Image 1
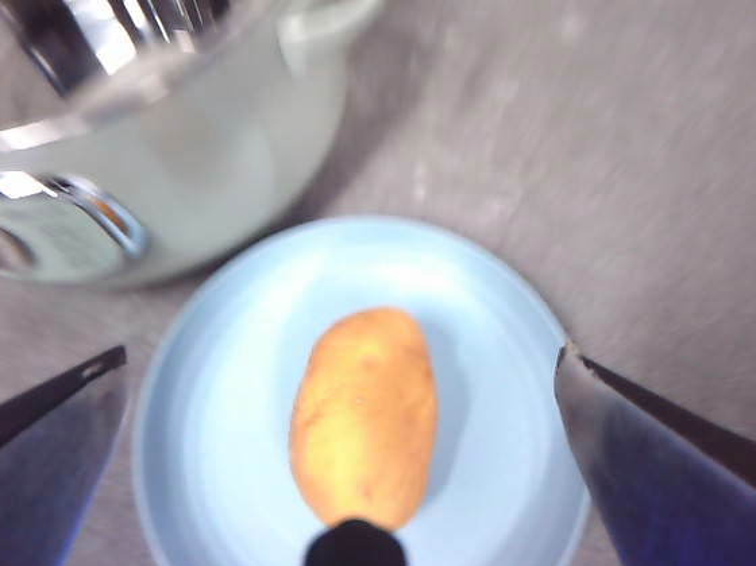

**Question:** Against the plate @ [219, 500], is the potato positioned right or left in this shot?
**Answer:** right

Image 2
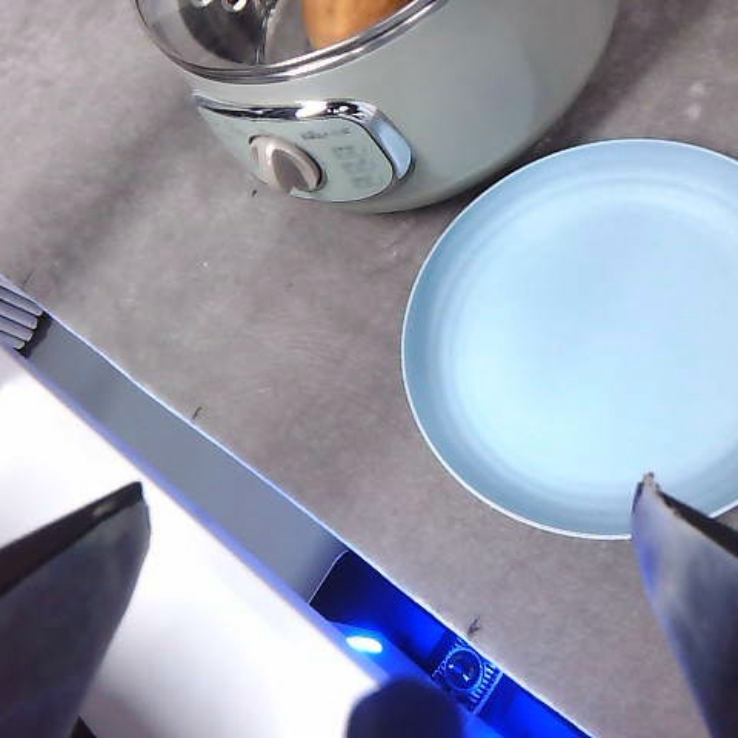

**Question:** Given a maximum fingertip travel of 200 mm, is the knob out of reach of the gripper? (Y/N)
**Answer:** Y

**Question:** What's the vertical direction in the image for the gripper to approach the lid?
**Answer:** up

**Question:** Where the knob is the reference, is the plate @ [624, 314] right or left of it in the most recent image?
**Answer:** right

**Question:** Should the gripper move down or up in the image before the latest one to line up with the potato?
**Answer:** down

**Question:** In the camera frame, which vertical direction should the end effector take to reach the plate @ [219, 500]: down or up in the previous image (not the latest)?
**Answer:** down

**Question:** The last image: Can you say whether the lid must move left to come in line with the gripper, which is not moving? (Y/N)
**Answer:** N

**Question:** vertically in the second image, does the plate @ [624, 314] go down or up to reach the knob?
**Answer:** up

